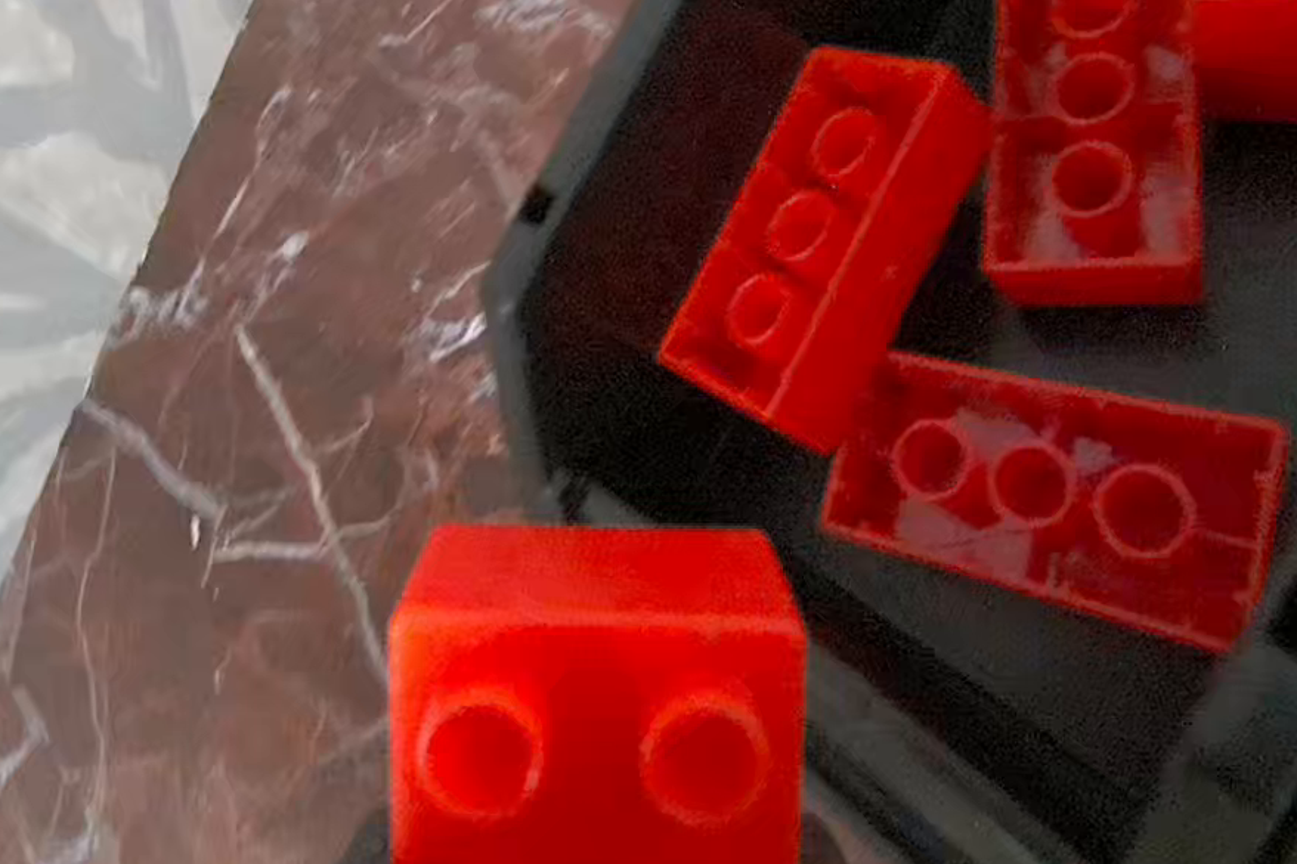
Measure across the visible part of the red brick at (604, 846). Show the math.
True size ≈ 3.1 cm
Edges: (392, 846), (798, 846)
Apparent size = 798 - 392 = 406 px
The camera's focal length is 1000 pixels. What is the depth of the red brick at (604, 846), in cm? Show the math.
Distance from the camera = focal length × true size / apparent size = 1000 × 3.1 / 406 = 7.6 cm
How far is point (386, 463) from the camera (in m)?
0.278
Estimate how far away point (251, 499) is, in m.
0.305
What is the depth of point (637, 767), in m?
0.074
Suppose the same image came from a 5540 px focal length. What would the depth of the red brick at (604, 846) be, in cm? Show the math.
Distance from the camera = focal length × true size / apparent size = 5540 × 3.1 / 406 = 42.3 cm
